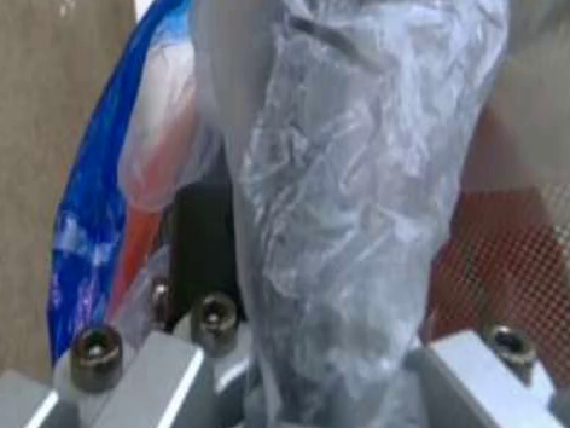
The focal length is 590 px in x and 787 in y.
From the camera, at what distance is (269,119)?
0.10 m

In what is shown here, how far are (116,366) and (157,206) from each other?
0.152 feet

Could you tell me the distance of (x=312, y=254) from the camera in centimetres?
9.4

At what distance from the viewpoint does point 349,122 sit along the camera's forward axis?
0.10 m

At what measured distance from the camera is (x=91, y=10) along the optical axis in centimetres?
44.7

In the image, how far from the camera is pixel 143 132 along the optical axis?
5.59 inches

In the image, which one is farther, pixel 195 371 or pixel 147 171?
pixel 147 171

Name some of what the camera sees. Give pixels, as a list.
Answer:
- clear liner [350,102]

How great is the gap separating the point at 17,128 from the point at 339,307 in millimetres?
367

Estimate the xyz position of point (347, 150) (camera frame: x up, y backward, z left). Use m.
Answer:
(0.008, -0.097, -0.010)

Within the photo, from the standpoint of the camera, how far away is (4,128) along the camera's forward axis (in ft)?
1.29

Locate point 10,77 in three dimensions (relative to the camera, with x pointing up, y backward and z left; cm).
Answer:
(7.4, -40.3, 19.9)

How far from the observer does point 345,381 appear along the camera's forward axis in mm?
91

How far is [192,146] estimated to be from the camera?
13.1 centimetres

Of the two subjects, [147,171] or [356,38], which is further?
[147,171]

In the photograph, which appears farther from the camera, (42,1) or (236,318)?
(42,1)

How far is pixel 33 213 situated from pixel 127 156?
279mm

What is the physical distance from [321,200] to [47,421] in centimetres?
4.8
